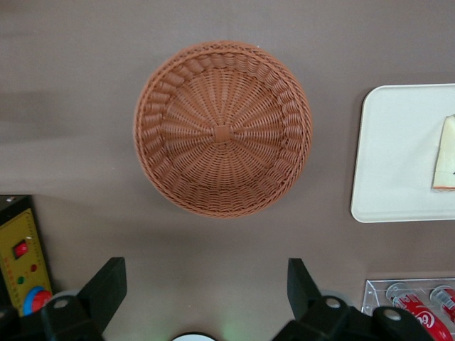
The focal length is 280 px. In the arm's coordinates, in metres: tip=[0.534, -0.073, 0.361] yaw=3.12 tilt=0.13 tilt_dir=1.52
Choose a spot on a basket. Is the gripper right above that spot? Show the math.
Basket: pixel (223, 131)
Going straight down, the gripper lands at: (222, 146)
Offset right in the image ~ 0.002 m
Offset up in the image ~ 0.028 m
Image right, in the arm's axes = (cos(yaw), sin(yaw)) = (cos(3.12), sin(3.12)) = (-1.000, 0.022)
Image up, in the arm's axes = (-sin(yaw), cos(yaw)) = (-0.022, -1.000)
Move = offset right * image right + offset up * image up = 0.002 * (-1.000, 0.022) + 0.028 * (-0.022, -1.000) = (-0.003, -0.028) m
Target = tip + move = (0.534, -0.073) + (-0.003, -0.028) = (0.531, -0.101) m
Distance to move = sqrt((-0.003)**2 + (-0.028)**2) = 0.028 m
Lined up (within 0.02 m)? 0.028 >= 0.02, so no
